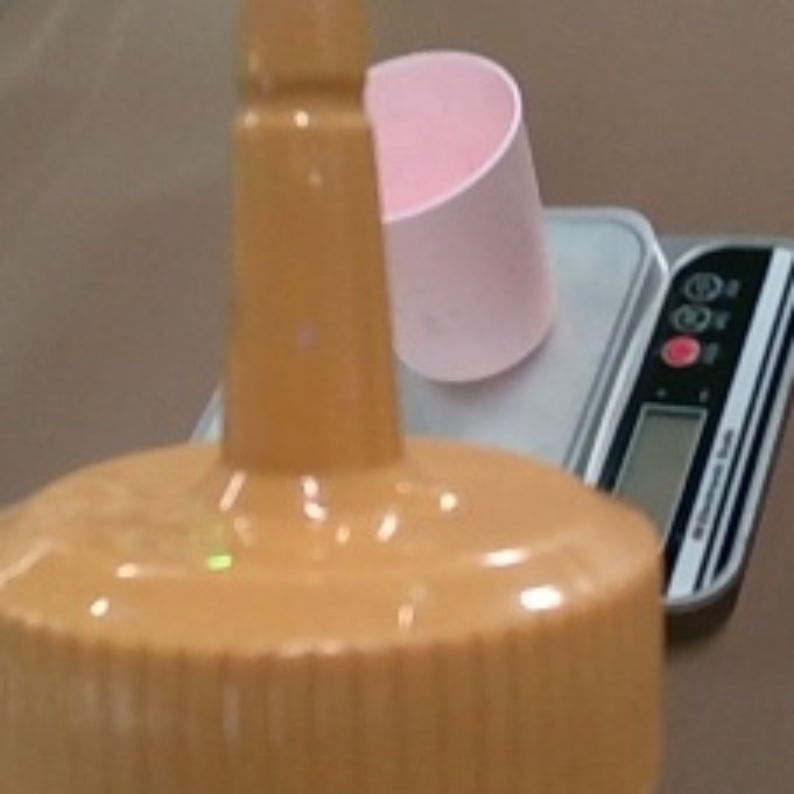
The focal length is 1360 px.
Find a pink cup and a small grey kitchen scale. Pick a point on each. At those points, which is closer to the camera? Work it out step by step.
Pink cup: at (466, 239), depth ≈ 38.7 cm
Small grey kitchen scale: at (662, 379), depth ≈ 44.1 cm
Comparison: 38.7 < 44.1
Closer to the camera: pink cup
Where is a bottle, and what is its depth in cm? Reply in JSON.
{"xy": [302, 746], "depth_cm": 7.7}
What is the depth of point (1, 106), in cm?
74.2
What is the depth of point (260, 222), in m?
0.090
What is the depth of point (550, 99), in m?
0.581
